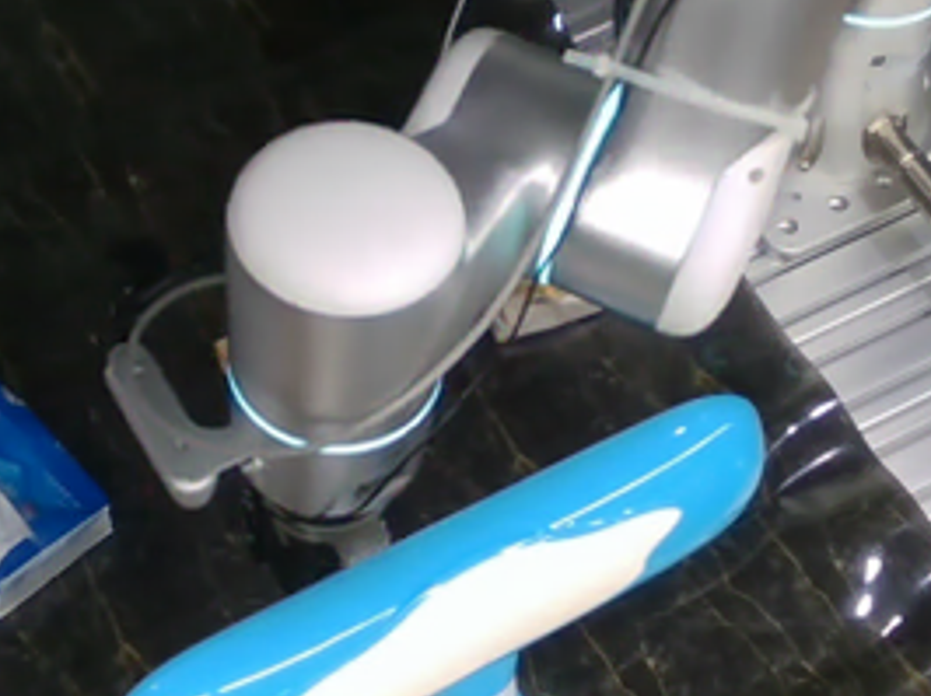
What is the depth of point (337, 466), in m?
0.734
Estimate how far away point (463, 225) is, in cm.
62.8
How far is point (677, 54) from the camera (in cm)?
65.9
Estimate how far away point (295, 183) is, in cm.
60.2
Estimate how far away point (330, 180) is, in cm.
60.3
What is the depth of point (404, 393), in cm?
69.7
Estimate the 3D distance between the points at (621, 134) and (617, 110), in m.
0.022
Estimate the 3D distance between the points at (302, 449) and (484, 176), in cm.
16.1
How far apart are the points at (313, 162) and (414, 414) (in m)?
0.156
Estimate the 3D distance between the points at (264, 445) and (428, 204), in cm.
18.1
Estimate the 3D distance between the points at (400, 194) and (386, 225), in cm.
1.4
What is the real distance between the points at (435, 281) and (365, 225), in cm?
4.9
